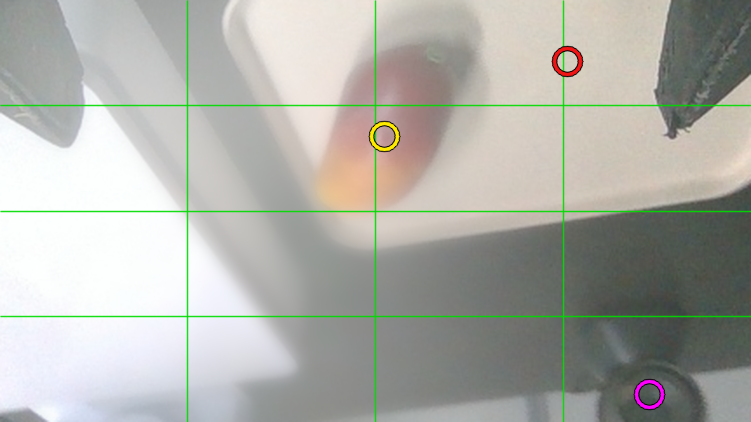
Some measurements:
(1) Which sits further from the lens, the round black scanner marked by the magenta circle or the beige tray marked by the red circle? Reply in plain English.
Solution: The more distant is the round black scanner.
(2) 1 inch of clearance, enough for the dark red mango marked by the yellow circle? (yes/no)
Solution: No
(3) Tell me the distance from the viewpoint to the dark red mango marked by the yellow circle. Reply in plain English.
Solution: Around 14.2 inches.
